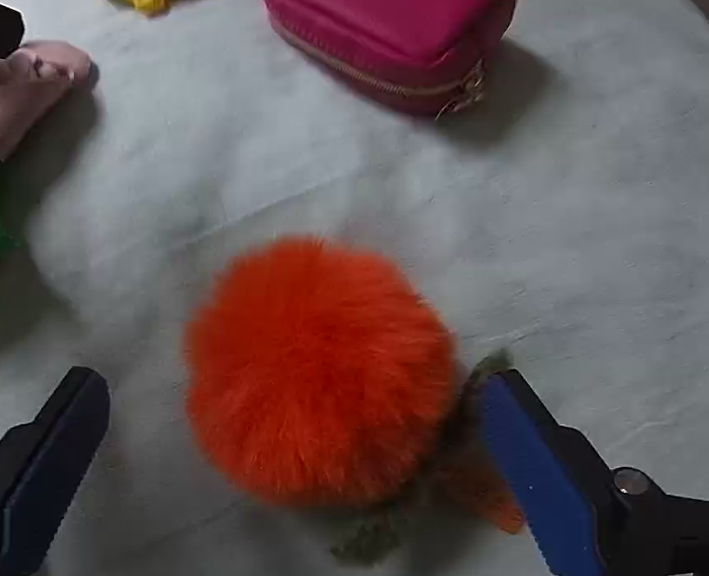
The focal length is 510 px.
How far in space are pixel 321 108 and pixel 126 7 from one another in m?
0.124

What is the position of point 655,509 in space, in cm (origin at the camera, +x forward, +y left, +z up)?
(6.8, -5.1, -3.8)

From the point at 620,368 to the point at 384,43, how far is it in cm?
13.2

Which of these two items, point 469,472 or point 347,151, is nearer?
point 469,472

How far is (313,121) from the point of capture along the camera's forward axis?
7.00 inches

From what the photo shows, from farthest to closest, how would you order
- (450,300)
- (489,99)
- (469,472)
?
(489,99), (450,300), (469,472)

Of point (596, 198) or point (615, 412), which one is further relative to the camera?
point (596, 198)

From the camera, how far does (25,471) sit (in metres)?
0.068

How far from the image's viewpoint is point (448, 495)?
13.8cm

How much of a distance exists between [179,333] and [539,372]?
115 millimetres

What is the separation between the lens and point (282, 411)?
0.321 feet

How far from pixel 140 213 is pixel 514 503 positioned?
0.516ft

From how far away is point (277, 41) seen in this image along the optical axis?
0.625 ft

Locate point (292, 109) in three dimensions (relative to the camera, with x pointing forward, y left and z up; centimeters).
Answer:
(18.0, 2.2, 6.6)

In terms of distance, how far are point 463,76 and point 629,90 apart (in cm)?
8.1

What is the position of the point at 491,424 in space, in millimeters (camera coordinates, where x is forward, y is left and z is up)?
(105, -30, -30)

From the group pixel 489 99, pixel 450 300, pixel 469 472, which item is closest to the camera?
pixel 469 472

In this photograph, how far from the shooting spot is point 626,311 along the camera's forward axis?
15.4cm

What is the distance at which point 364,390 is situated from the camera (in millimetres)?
97

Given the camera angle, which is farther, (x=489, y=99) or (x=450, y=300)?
(x=489, y=99)

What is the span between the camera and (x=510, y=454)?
0.095 m

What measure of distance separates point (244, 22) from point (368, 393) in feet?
0.572

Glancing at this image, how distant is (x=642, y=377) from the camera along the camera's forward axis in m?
0.147
